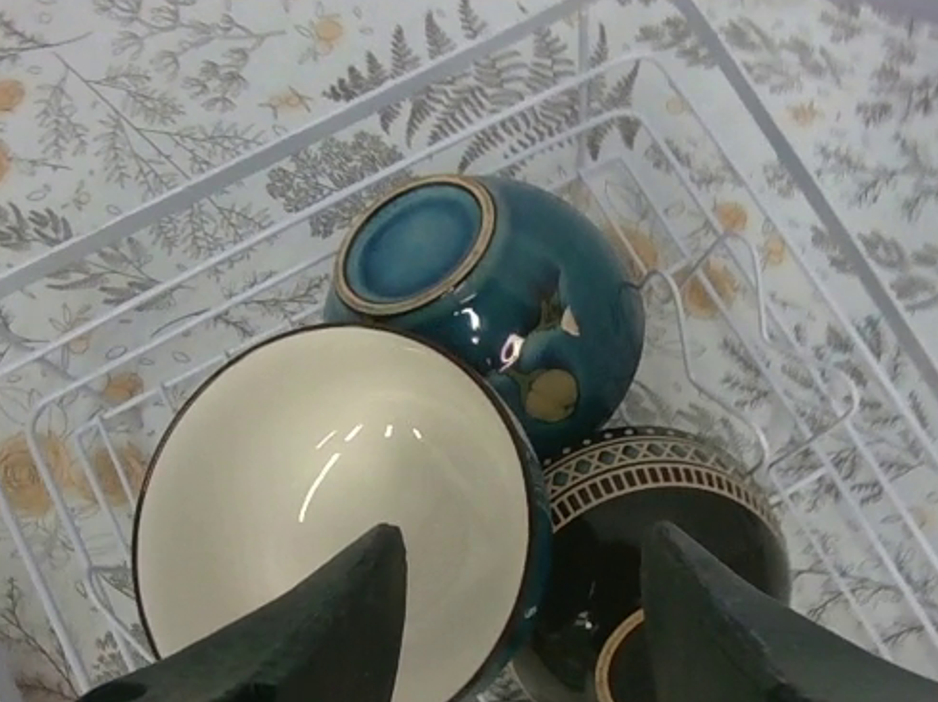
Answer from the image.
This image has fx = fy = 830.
The horizontal offset in the image from the tool tip to the dark patterned bowl @ column 603, row 565 is 0.9in to the right.
To bring the tool in line with the glossy blue bowl @ column 483, row 278, nudge it left.
The distance from the camera to the glossy blue bowl @ column 483, row 278 is 10.2in.
The along-axis distance from the fingertips to the dark patterned bowl @ column 603, row 565 works out to 1.9in.
